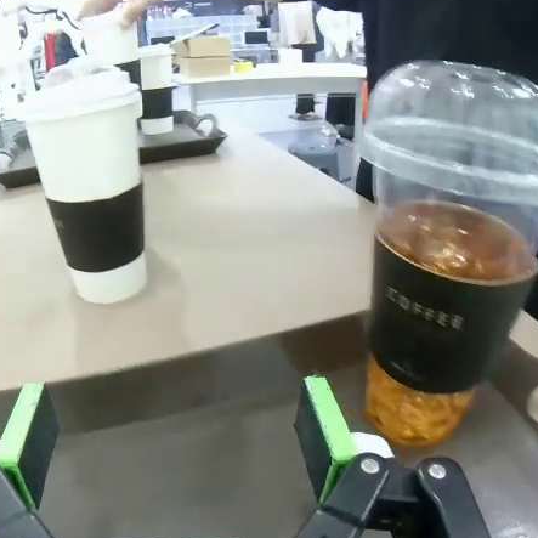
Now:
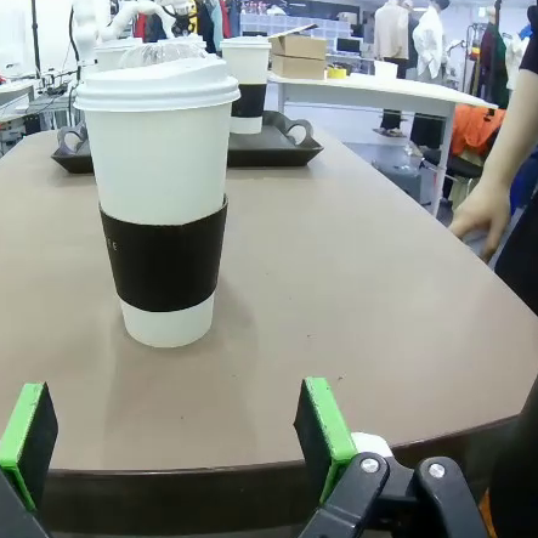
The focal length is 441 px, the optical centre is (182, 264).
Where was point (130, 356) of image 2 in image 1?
[85, 313]
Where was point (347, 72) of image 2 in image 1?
[254, 64]
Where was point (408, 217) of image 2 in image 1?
[307, 181]
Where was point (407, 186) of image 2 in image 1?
[324, 164]
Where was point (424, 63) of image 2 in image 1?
[331, 45]
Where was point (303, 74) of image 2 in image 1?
[209, 72]
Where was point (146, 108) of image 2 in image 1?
[73, 115]
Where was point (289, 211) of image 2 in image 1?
[202, 191]
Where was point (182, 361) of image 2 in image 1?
[127, 309]
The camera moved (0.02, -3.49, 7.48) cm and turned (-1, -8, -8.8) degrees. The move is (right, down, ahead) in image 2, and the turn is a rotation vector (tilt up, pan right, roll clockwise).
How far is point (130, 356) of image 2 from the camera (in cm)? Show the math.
In image 1: (85, 313)
Lens distortion: small
With the camera's turn undone = (85, 313) rotated by (1, 8, 8.8) degrees = (142, 294)
Shift in y = 294 - 356 = -62 px
Pixels from centre = 294 - 264 = 30 px
Depth = (focal length * move down - pixels from centre * move ahead) / shift = (441 * (-3.49) - 30 * 7.48) / (-62) = (-1539.09 - 224.4) / (-62) = -1763.49 / (-62) = 28.4 cm
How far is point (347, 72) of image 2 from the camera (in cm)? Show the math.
In image 1: (254, 64)
Lens distortion: too large to triangulate
Depth by eye ~ 181.3 cm
